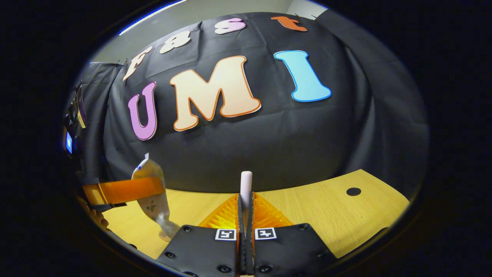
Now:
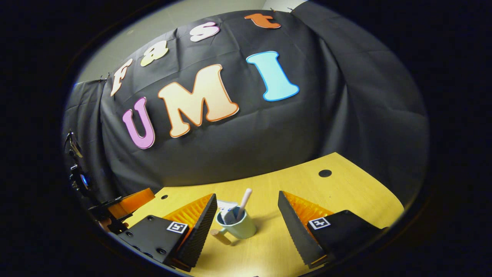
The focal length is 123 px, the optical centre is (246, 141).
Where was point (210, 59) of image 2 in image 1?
[233, 50]
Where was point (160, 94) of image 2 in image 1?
[172, 81]
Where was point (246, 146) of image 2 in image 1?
[264, 152]
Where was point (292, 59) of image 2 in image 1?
[322, 61]
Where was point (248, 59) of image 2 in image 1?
[276, 55]
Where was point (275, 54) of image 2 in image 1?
[305, 53]
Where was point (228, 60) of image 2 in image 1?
[254, 53]
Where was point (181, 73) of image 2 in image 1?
[199, 62]
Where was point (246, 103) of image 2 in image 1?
[271, 101]
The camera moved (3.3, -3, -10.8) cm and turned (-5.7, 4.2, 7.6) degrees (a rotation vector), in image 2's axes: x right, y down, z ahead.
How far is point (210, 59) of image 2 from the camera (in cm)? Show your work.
Match in image 1: (233, 50)
Lens distortion: too large to triangulate
Depth: about 47.3 cm
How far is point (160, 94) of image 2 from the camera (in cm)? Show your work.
Match in image 1: (172, 81)
Lens distortion: too large to triangulate
Depth: about 48.9 cm
